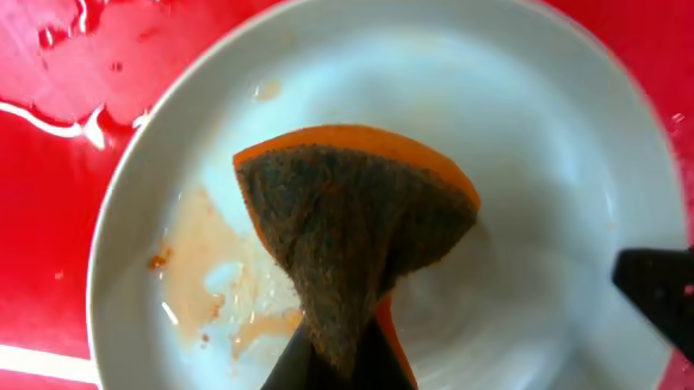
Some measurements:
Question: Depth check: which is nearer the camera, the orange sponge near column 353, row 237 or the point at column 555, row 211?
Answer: orange sponge near column 353, row 237

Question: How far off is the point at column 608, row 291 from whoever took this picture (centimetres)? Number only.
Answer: 15.1

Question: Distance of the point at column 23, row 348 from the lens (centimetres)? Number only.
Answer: 11.6

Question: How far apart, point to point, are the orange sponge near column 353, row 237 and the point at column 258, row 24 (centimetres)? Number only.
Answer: 7.0

